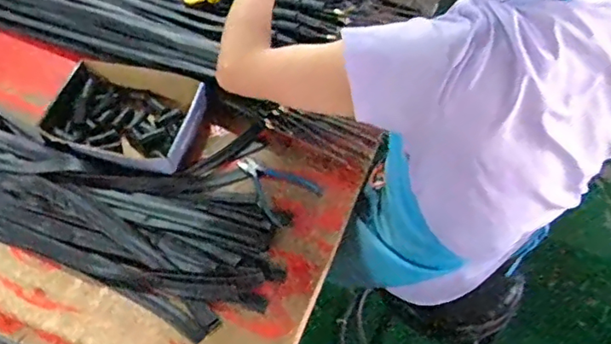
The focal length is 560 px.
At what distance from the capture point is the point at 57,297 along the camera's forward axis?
0.85m

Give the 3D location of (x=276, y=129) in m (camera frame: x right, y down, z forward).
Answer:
(-0.053, -0.077, 1.020)

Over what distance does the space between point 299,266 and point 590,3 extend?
0.53 m

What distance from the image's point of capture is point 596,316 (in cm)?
142.5

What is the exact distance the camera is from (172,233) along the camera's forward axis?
2.911ft

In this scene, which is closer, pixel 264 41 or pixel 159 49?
pixel 264 41

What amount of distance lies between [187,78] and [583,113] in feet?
2.18

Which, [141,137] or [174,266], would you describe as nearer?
[174,266]

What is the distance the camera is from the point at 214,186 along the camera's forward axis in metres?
0.96

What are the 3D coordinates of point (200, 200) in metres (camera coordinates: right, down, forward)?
(-0.177, 0.047, 0.938)

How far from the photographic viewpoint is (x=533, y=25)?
0.66m

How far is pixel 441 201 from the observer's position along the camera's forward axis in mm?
795

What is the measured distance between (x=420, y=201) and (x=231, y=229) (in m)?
0.30

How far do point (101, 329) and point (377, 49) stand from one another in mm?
565

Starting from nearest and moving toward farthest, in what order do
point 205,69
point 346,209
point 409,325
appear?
point 346,209 < point 205,69 < point 409,325

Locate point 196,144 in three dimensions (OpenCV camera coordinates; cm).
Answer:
(-20.4, -5.1, 104.1)

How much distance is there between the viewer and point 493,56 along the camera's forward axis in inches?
26.58

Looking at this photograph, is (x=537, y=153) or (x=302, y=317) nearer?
(x=537, y=153)

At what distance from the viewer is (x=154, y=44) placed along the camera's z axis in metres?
1.08

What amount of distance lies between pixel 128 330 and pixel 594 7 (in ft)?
2.44

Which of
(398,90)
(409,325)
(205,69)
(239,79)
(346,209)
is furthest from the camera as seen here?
(409,325)

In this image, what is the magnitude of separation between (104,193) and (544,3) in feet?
2.31

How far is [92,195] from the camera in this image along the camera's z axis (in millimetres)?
926
